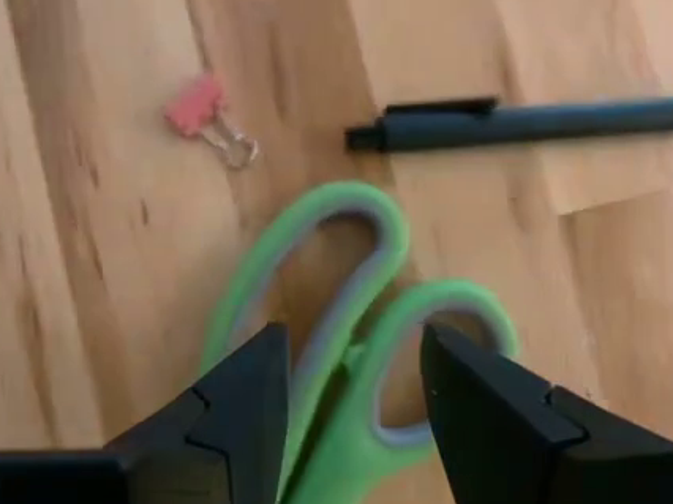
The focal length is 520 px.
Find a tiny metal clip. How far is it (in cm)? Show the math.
Location: (195, 112)
Edges: (185, 89), (237, 168)
Apparent size = sqrt((237 - 185)^2 + (168 - 89)^2) = 95 px
Actual size ≈ 2.4 cm
Distance from the camera = focal length * actual size / apparent size = 520 * 2.4 / 95 = 13.1 cm
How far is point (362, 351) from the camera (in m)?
0.129
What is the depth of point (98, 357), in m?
0.124
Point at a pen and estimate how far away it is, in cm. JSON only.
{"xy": [454, 122], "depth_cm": 13.4}
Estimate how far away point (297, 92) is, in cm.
13.5
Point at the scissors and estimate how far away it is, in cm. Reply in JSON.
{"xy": [362, 451], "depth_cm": 12.6}
